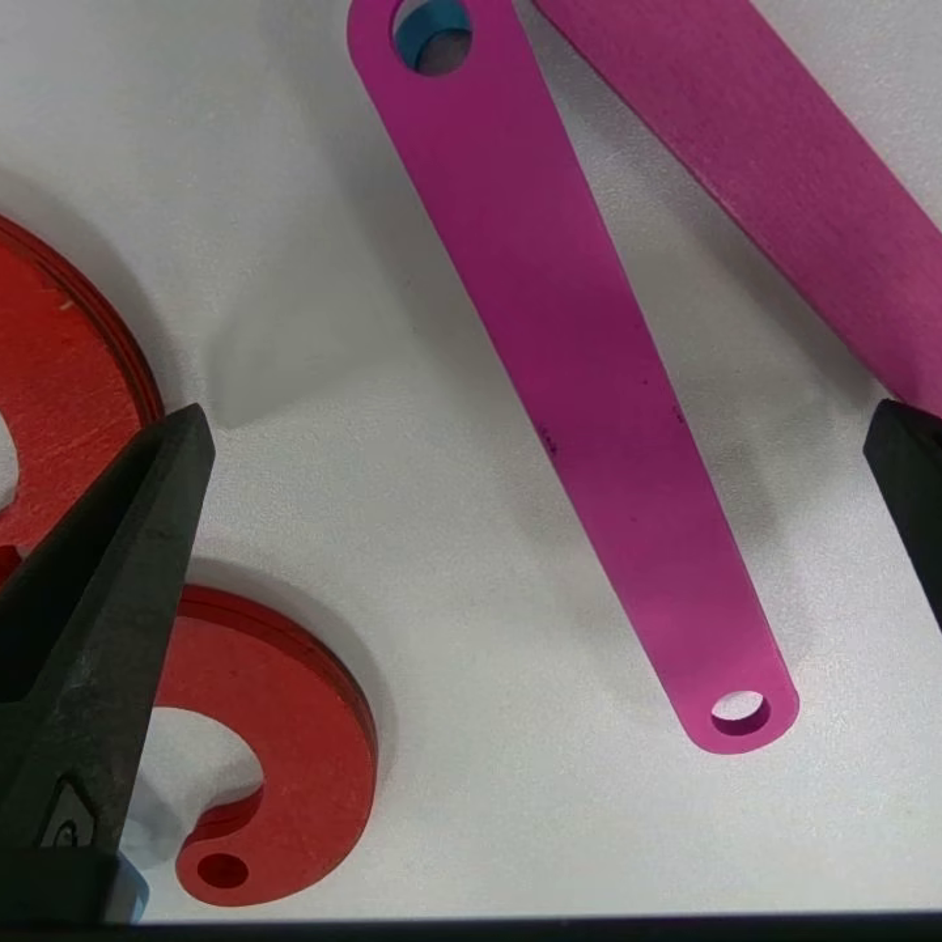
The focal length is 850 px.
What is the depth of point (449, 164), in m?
0.105
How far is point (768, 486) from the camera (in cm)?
13.5
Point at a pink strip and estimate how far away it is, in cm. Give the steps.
Location: (470, 119)
Edge pixels: (518, 392), (647, 329)
Size in pixels = sqrt((647 - 518)^2 + (392 - 329)^2) = 144 px
Actual size: about 1.9 cm
Depth = focal length * actual size / size in pixels = 850 * 1.9 / 144 = 11.2 cm
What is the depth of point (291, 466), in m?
0.133
